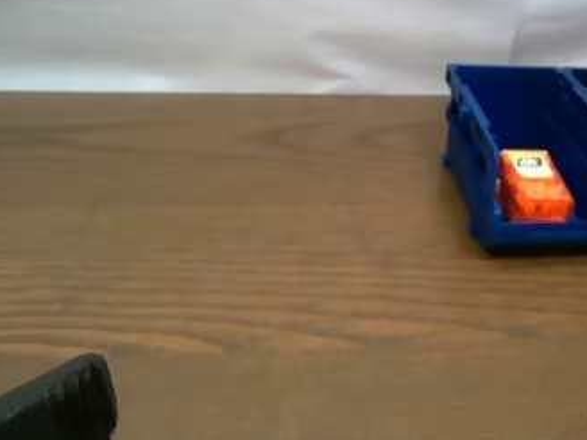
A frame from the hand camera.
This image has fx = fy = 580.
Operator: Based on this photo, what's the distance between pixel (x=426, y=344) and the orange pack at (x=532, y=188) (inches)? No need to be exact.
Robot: roughly 5 in
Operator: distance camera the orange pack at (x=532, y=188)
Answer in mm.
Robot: 374 mm.
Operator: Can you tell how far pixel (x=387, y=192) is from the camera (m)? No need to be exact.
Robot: 0.46 m, roughly.
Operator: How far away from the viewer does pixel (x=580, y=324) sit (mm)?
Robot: Somewhere near 334 mm.
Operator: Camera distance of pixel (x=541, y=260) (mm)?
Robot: The depth is 383 mm.
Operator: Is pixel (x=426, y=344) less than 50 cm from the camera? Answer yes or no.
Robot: Yes
